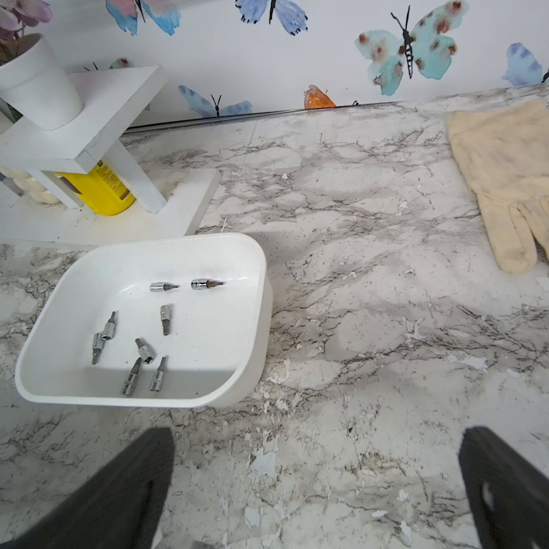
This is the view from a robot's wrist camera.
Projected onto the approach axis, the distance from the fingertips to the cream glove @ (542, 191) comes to 27.5 cm.
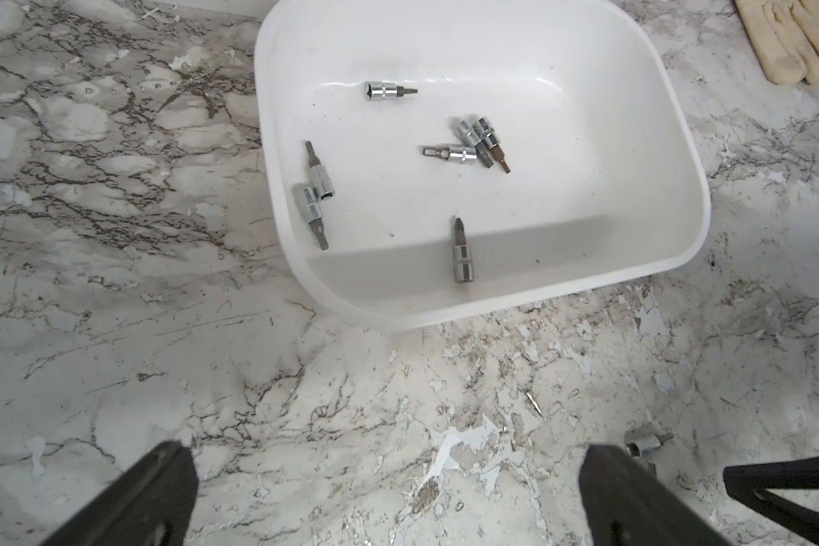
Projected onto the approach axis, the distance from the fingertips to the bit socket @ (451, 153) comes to 19.5 cm.
